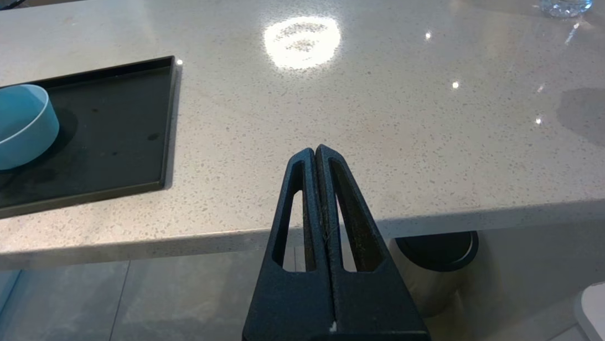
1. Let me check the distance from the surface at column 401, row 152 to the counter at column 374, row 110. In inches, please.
about 2.8 in
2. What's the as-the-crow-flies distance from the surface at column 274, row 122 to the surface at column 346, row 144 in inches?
about 3.5 in
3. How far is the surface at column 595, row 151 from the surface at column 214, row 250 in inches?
about 15.1 in
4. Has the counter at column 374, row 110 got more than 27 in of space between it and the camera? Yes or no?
no
